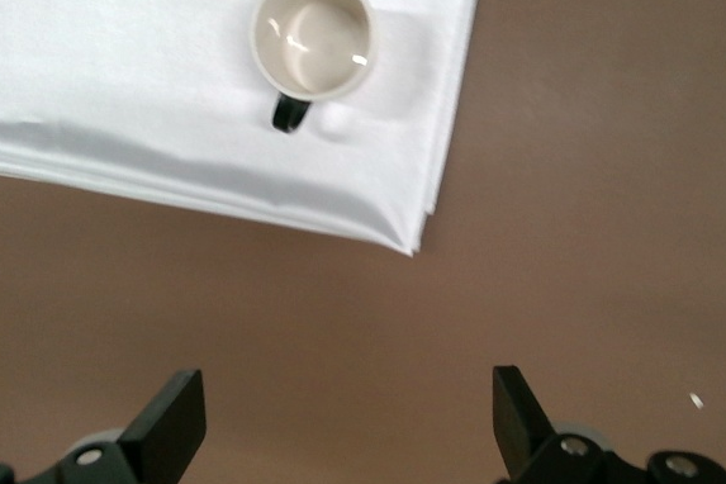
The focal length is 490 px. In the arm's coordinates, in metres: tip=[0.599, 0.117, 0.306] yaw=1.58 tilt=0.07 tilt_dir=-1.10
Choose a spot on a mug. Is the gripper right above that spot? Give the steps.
Mug: pixel (312, 34)
Going straight down, the gripper lands at: (386, 214)
Error right in the picture ~ -0.065 m
Error up in the picture ~ 0.163 m
Picture right, in the arm's axes = (cos(yaw), sin(yaw)) = (cos(1.58), sin(1.58)) = (-0.009, 1.000)
Picture up, in the arm's axes = (-sin(yaw), cos(yaw)) = (-1.000, -0.009)
Move = error right * picture right + error up * picture up = -0.065 * (-0.009, 1.000) + 0.163 * (-1.000, -0.009) = (-0.162, -0.066) m
Target = tip + move = (0.599, 0.117) + (-0.162, -0.066) = (0.437, 0.051) m
Length of the move = sqrt((-0.162)**2 + (-0.066)**2) = 0.175 m
Lined up (within 0.02 m)? 0.175 >= 0.02, so no
